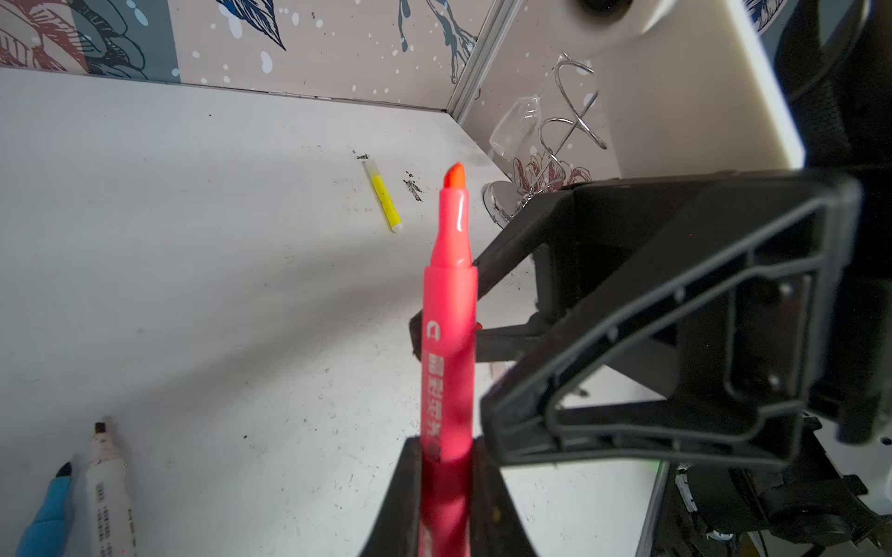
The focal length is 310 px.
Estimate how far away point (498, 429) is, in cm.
6.1
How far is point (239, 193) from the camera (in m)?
0.344
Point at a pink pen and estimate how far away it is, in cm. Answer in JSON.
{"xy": [450, 275], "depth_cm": 7.9}
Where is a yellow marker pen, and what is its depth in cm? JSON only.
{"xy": [370, 165], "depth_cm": 47.9}
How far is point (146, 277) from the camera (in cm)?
25.4
